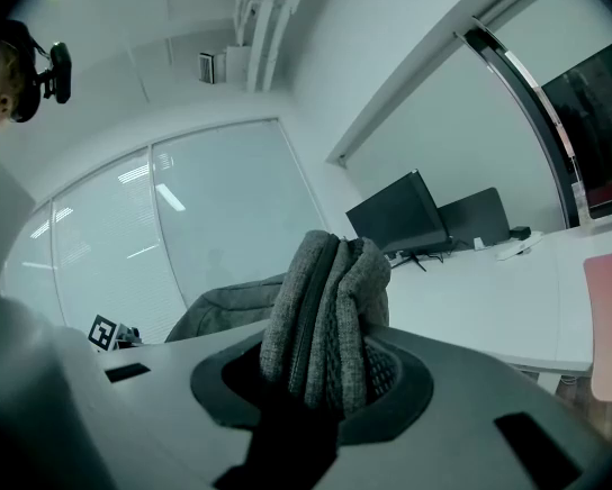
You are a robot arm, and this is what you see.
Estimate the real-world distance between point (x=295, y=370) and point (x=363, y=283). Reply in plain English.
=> Approximately 58mm.
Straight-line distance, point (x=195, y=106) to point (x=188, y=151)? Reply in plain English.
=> That's roughly 571mm.
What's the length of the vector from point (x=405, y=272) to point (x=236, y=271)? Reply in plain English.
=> My estimate is 1047mm.
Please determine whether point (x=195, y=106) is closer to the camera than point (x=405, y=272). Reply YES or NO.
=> NO
